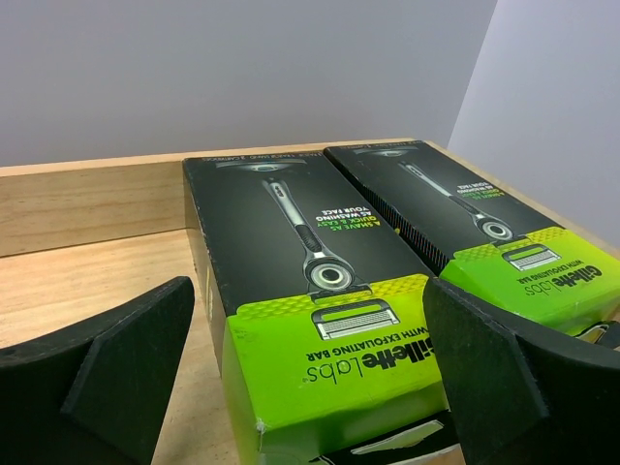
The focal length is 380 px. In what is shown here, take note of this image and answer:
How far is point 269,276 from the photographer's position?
16.2cm

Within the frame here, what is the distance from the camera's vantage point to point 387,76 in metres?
0.355

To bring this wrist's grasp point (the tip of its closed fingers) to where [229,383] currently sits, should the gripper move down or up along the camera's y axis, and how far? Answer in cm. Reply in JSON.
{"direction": "down", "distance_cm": 4.2}

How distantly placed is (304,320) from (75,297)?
142mm

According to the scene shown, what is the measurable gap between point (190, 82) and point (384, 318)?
22.6cm

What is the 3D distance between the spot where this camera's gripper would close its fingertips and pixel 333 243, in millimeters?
42

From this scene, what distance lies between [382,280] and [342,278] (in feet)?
0.059

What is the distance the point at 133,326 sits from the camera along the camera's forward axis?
0.100m

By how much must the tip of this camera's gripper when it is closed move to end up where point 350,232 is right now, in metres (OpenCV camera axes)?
(0.024, -0.018, 0.047)

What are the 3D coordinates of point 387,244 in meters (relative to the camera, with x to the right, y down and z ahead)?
(0.040, 0.007, 0.190)

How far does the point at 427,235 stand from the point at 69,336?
0.168 m

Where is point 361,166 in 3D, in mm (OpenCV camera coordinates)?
(37, -45, 266)

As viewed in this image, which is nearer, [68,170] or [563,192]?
[68,170]

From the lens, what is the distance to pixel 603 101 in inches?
11.79

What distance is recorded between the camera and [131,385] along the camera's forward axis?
0.099 meters

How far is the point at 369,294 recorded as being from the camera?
16.0 cm

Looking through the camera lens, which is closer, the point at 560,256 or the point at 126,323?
the point at 126,323

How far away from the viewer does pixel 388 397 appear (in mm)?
121

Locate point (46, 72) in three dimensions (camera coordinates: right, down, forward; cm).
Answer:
(-16.4, -9.9, 23.6)

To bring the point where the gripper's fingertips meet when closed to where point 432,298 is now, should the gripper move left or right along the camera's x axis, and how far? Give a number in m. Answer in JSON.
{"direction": "right", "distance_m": 0.048}

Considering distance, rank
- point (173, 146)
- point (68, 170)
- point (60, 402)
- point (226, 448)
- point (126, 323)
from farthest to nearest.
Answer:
point (173, 146)
point (68, 170)
point (226, 448)
point (126, 323)
point (60, 402)

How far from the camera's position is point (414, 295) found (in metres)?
0.162

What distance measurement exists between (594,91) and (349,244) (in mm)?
267

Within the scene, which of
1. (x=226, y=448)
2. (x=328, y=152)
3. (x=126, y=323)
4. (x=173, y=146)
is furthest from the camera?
(x=173, y=146)

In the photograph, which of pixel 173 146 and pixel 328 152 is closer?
pixel 328 152

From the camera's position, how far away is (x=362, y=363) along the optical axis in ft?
0.424

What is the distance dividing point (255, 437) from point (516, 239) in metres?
0.176
